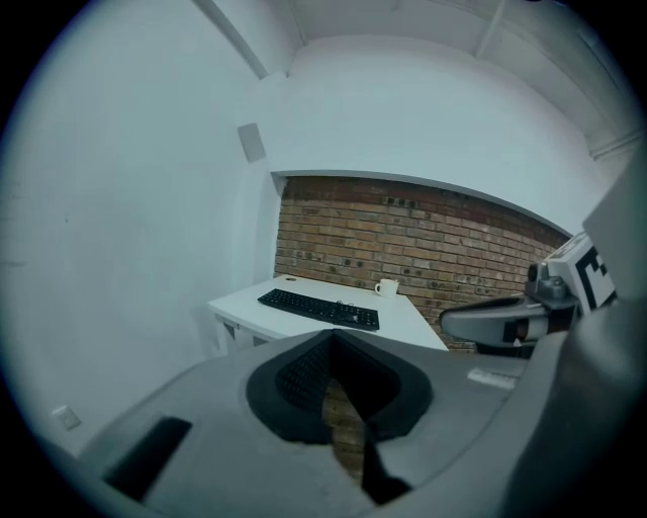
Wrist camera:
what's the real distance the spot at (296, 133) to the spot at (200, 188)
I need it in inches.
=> 24.9 inches
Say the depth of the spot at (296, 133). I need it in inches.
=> 30.3 inches
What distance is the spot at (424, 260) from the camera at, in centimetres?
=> 82.6 centimetres
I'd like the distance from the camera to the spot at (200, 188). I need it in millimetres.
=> 564 millimetres
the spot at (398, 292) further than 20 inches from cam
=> yes
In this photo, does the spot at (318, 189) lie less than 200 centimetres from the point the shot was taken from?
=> yes
